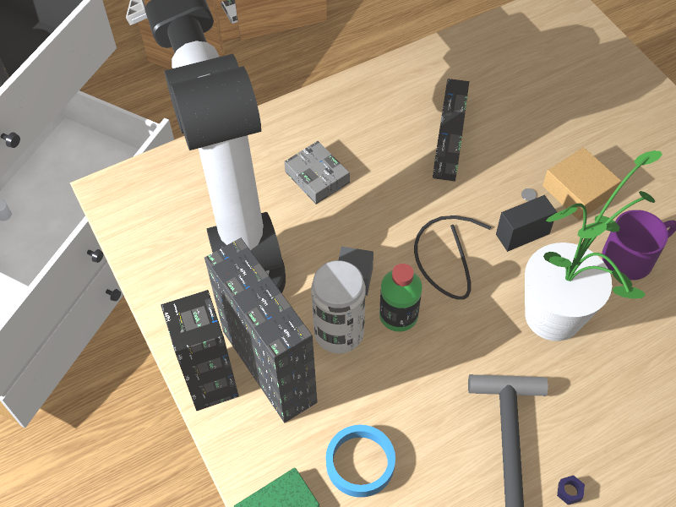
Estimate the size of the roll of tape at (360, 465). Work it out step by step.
Real span ≈ 9.8 cm
Edge pixels: (360, 425), (360, 497)
Apparent span = 497 - 425 = 72 px
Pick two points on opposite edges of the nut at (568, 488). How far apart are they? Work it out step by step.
Real span ≈ 3.5 cm
Edge pixels: (560, 481), (581, 499)
Apparent span = √((581 - 560)² + (499 - 481)²) = 28 px
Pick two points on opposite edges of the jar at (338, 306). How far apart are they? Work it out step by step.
Real span ≈ 7.2 cm
Edge pixels: (312, 306), (364, 306)
Apparent span = 364 - 312 = 52 px
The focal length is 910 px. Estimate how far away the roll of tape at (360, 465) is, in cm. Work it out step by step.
Distance from the camera = focal length · real span / apparent span = 910 · 9.8 / 72 = 123.9 cm
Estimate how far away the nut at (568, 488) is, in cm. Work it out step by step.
Distance from the camera = focal length · real span / apparent span = 910 · 3.5 / 28 = 113.8 cm
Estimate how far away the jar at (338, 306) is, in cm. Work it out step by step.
Distance from the camera = focal length · real span / apparent span = 910 · 7.2 / 52 = 126.0 cm
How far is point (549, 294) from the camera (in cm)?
127.6
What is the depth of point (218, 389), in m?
1.27
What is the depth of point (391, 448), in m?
1.25
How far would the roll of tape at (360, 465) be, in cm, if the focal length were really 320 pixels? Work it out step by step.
Distance from the camera = focal length · real span / apparent span = 320 · 9.8 / 72 = 43.6 cm
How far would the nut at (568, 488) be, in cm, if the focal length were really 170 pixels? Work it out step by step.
Distance from the camera = focal length · real span / apparent span = 170 · 3.5 / 28 = 21.2 cm
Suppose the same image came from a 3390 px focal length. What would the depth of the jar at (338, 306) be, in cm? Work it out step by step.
Distance from the camera = focal length · real span / apparent span = 3390 · 7.2 / 52 = 469.4 cm
